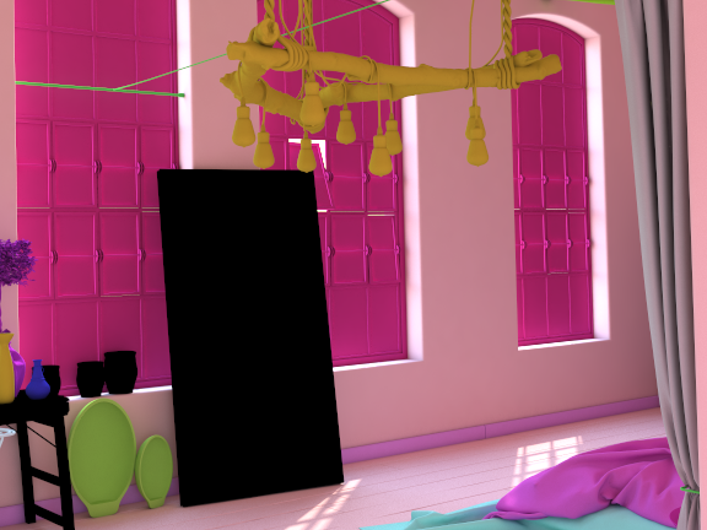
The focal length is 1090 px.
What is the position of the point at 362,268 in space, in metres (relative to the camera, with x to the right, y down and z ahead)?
(0.08, 0.02, 8.71)

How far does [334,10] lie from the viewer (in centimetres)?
854

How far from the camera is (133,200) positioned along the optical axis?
751 centimetres

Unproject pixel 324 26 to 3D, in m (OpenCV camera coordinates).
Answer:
(-0.23, -1.87, 8.48)

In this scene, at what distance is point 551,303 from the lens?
32.9 ft

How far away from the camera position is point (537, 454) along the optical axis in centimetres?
842

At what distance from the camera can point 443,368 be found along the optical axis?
8938 mm

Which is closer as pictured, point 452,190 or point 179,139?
point 179,139

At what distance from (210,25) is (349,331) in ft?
8.59

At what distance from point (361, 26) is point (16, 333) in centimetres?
369

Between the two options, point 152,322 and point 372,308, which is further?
point 372,308

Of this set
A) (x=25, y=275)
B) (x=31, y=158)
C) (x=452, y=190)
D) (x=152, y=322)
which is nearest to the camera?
(x=25, y=275)

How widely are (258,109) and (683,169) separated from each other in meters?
4.64

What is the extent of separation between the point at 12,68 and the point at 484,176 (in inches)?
160

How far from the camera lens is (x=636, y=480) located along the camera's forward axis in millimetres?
5760

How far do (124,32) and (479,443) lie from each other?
429 centimetres

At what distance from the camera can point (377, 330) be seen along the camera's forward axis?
880 centimetres

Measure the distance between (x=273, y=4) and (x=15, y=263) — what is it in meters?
2.83

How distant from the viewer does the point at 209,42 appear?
7619mm

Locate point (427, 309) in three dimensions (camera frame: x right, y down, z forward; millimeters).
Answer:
(603, 361, 8831)

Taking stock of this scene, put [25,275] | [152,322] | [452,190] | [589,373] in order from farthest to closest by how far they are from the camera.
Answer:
[589,373] > [452,190] > [152,322] > [25,275]

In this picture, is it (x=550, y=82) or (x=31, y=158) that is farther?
(x=550, y=82)

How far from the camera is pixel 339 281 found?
8568 mm
